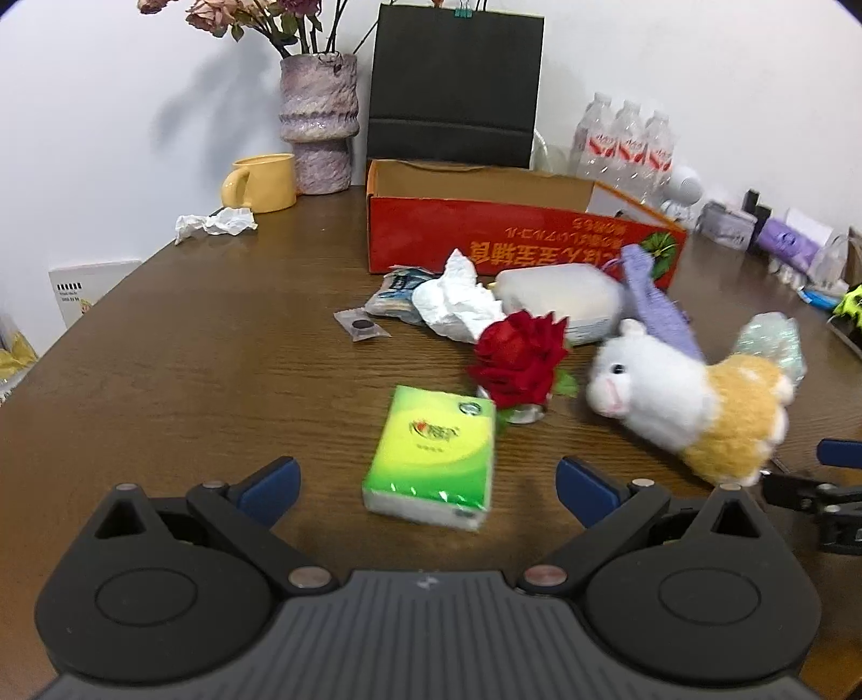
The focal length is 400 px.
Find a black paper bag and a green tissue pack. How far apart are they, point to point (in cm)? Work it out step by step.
Black paper bag: pixel (453, 83), depth ≈ 49.4 cm
Green tissue pack: pixel (432, 467), depth ≈ 15.9 cm
Difference in the image plane ≈ 45.7 cm
Depth difference = 49.4 - 15.9 = 33.5 cm
Straight-line distance = √(difference in the image plane² + depth difference²) = √(45.7² + 33.5²) = 56.7 cm
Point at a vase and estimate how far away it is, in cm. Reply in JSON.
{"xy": [318, 115], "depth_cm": 50.6}
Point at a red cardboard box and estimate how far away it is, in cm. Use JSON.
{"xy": [507, 217], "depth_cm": 32.1}
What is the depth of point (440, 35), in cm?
45.2
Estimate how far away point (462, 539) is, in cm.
15.3
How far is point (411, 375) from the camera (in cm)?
23.7
